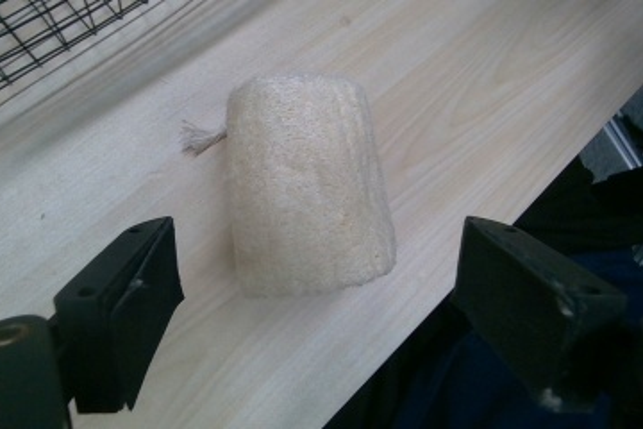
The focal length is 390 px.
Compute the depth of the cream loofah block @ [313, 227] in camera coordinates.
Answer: Close to 12.9 centimeters.
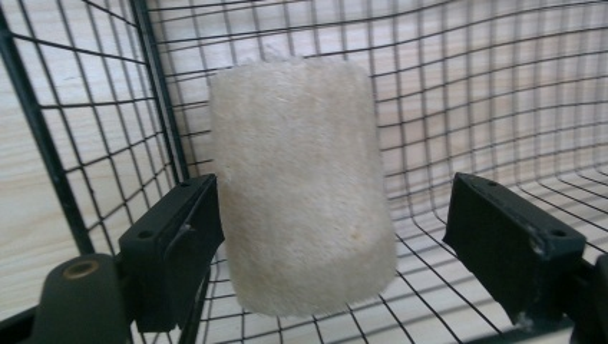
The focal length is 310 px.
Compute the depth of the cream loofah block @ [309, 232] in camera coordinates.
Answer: Close to 9.2 centimeters.
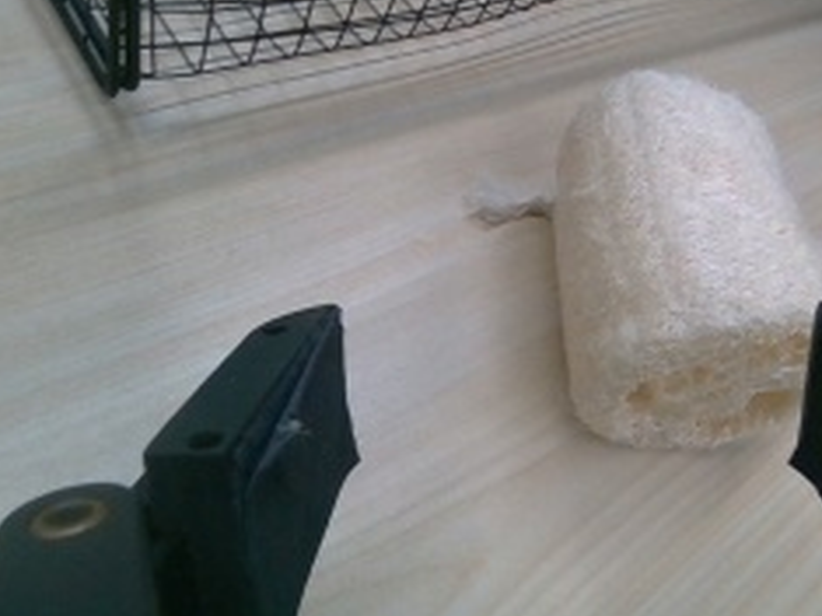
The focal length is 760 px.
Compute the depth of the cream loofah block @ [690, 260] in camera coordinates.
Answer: Close to 15.6 centimeters.
